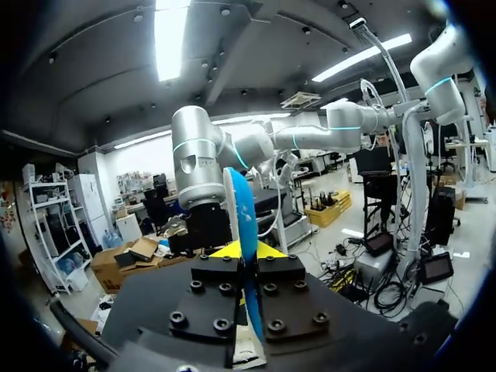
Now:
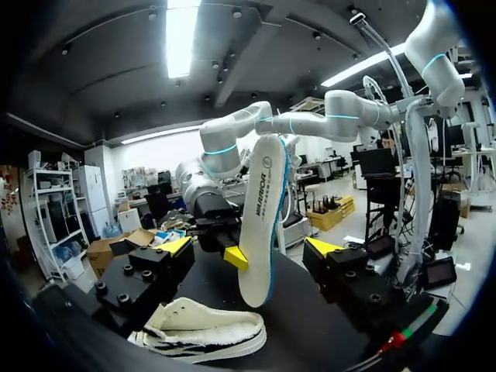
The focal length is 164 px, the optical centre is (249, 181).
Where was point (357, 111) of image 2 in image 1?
[358, 121]
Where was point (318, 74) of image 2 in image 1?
[309, 69]
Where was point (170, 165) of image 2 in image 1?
[165, 168]
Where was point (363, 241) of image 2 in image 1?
[362, 236]
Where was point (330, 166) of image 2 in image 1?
[324, 160]
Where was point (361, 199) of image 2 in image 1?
[358, 193]
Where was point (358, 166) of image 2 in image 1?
[353, 161]
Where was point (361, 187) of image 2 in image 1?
[357, 181]
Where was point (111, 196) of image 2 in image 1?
[108, 203]
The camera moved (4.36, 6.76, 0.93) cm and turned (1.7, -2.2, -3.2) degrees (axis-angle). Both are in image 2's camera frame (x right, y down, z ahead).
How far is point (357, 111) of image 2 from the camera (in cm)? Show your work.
Same point in image 1: (358, 121)
Lens distortion: too large to triangulate
Depth ≈ 43.7 cm
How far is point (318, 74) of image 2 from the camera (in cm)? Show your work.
Same point in image 1: (309, 69)
Lens distortion: too large to triangulate
Depth ≈ 353.8 cm
